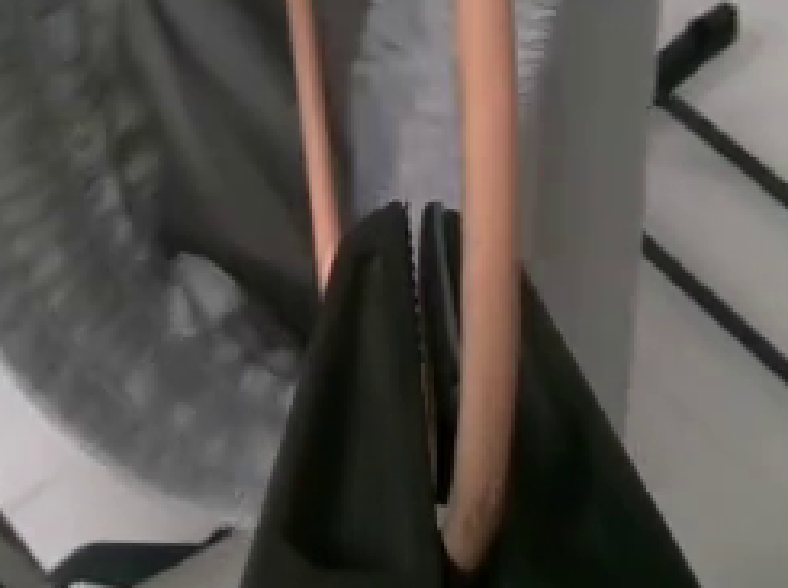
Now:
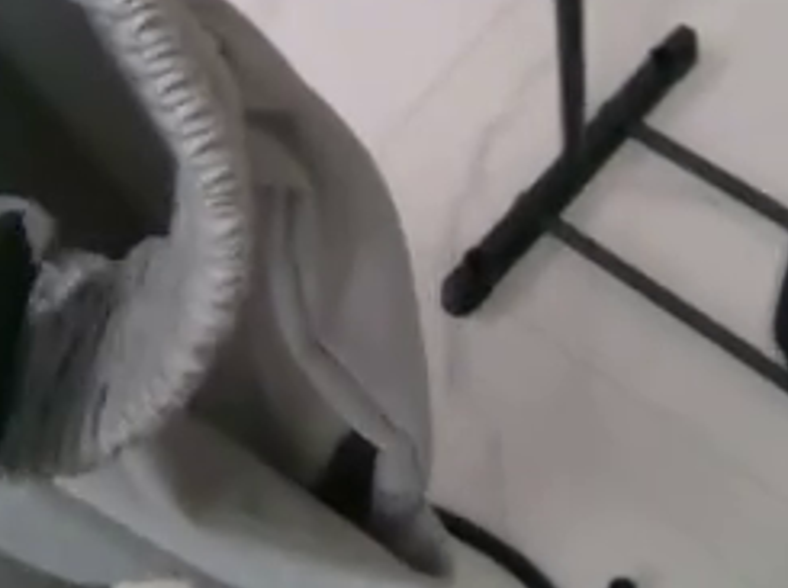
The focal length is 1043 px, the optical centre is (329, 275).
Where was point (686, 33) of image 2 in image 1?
[727, 10]
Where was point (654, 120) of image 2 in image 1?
[684, 92]
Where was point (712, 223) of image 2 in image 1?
[725, 196]
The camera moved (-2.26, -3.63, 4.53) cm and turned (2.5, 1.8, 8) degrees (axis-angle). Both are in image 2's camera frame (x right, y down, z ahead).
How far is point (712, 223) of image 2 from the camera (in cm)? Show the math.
In image 1: (725, 196)
Lens distortion: small
Corrected for the turn = (725, 196) rotated by (-2.5, -1.8, -8) degrees = (675, 191)
Shift in x = 675 − 712 = -37 px
Pixels from centre = 675 − 329 = 346 px
Depth = (focal length × move right − pixels from centre × move ahead) / shift = (1043 × (-2.26) − 346 × 4.53) / (-37) = (-2357.18 − 1567.38) / (-37) = -3924.56 / (-37) = 106.1 cm
